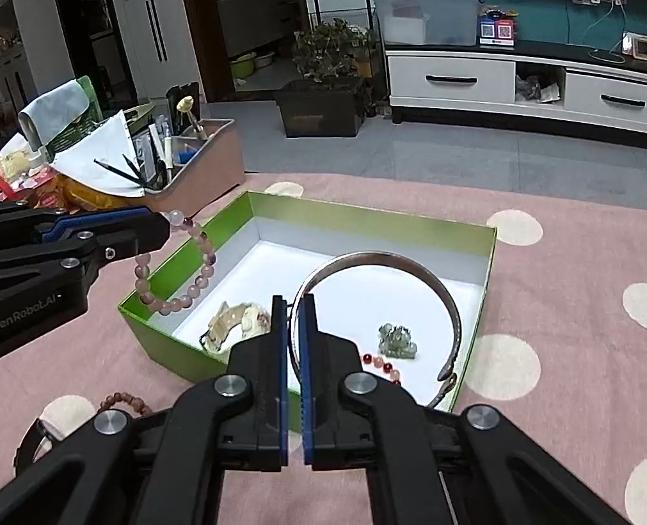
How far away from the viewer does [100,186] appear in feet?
1.52

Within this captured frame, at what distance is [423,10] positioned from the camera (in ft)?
4.60

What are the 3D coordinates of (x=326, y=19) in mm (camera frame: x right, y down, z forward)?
(33, -1328, 1875)

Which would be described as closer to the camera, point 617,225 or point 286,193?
point 617,225

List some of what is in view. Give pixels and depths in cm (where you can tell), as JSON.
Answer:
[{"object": "green charm", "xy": [397, 341], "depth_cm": 32.7}, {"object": "metal bangle", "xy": [390, 261]}]

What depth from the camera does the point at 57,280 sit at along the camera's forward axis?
107 millimetres

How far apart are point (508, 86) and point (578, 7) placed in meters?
0.64

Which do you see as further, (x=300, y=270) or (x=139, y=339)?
(x=300, y=270)

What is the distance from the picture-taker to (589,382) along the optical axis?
26.8cm

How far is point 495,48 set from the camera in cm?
142.6

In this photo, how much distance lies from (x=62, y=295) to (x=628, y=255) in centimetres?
51.2

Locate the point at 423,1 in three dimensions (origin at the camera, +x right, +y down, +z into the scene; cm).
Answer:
(45.7, -109.4, 137.9)

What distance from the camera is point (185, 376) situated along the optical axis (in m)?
0.33

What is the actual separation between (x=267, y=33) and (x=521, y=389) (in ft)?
12.20

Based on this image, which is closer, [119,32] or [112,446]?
[112,446]

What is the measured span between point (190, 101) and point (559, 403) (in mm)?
514

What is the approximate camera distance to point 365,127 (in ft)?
6.13

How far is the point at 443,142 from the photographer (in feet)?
5.38
